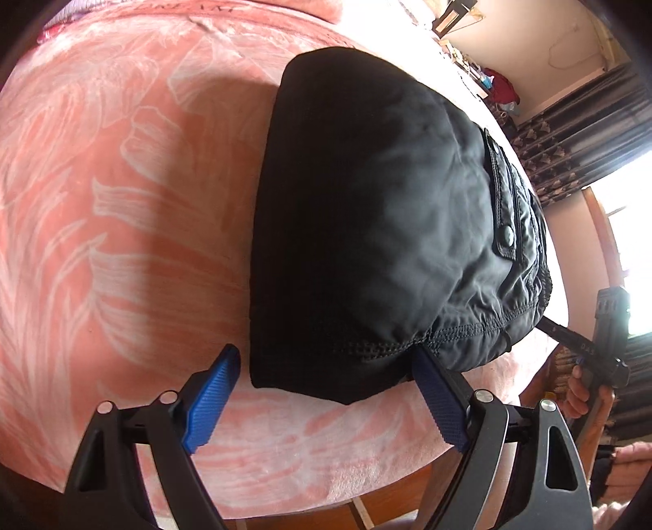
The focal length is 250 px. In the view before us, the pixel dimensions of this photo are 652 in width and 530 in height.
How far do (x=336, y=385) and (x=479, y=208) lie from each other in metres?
0.146

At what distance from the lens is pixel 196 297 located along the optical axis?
12.1cm

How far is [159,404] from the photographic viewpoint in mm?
62

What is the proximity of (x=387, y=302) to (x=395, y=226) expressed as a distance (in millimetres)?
33

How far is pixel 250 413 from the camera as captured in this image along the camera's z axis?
118 millimetres

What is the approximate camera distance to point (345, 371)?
10.1 centimetres

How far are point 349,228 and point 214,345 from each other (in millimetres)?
90

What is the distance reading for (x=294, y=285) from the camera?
0.110 meters

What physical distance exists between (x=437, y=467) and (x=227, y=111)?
1.146 feet

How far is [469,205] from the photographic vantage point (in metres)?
0.139

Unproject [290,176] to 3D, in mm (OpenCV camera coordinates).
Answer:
(-18, -53, 123)

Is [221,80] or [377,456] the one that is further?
[221,80]

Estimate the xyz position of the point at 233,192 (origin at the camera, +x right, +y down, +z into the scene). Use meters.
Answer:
(-0.058, -0.054, 0.145)

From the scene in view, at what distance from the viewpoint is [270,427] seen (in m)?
0.120

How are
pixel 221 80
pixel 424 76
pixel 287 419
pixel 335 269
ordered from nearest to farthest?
1. pixel 335 269
2. pixel 287 419
3. pixel 221 80
4. pixel 424 76

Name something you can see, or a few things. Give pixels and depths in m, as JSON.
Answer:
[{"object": "black pants", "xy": [367, 228], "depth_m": 0.102}]

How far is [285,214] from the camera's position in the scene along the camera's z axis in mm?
121

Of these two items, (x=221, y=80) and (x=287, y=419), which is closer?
(x=287, y=419)
